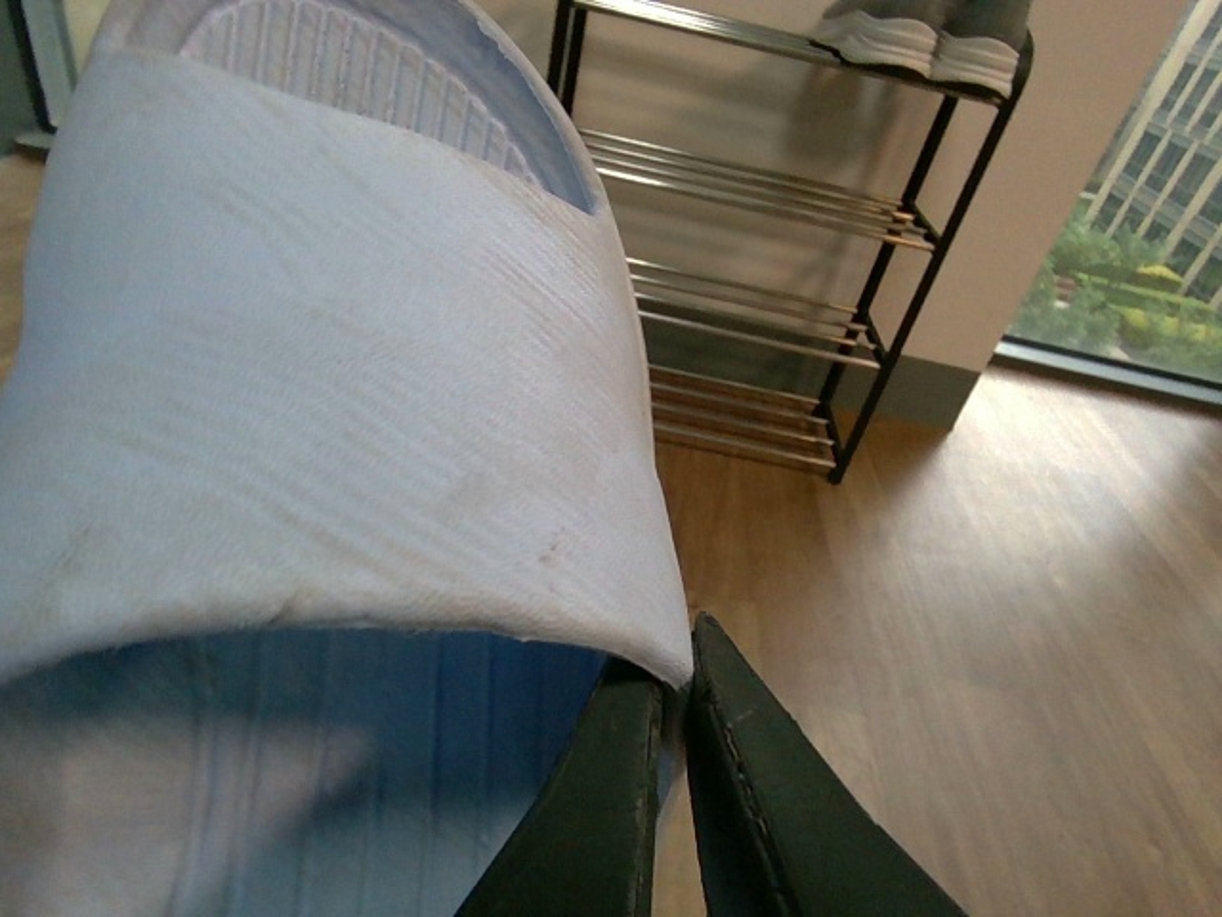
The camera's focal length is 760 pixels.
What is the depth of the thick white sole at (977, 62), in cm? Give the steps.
Real size ≈ 7.5 cm
Opposite edges: (936, 53), (1014, 71)
Size in pixels = √((1014 - 936)² + (71 - 53)²) = 80 px
Distance = focal length × real size / size in pixels = 760 × 7.5 / 80 = 71.2 cm
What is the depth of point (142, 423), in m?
0.069
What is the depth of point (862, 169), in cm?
100.6
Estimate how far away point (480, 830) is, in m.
0.111
